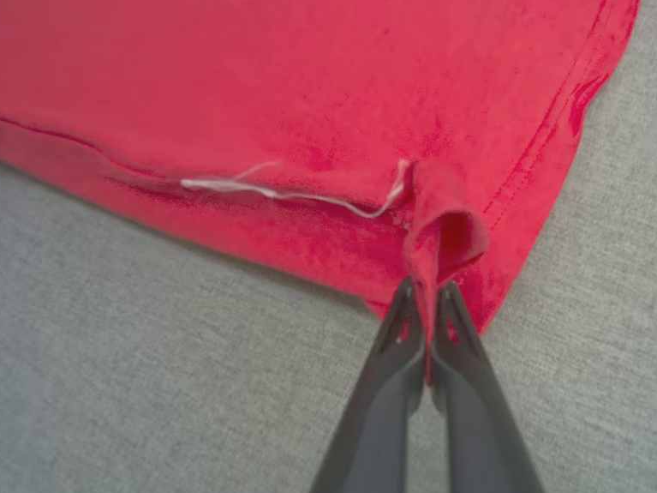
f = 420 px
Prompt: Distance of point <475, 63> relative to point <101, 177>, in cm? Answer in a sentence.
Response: My estimate is 15.9cm.

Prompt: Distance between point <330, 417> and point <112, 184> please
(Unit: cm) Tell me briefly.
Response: Best guess: 12.8cm.

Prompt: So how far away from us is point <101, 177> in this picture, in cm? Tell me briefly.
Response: Roughly 19.0cm.

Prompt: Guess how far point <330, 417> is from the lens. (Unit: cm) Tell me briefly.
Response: Approximately 13.7cm.

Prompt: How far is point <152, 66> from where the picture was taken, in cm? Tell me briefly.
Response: 20.7cm.

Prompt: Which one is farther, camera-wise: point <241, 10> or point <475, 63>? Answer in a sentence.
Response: I think point <241, 10>.

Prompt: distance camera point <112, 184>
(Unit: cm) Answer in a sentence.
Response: It's 18.7cm away.

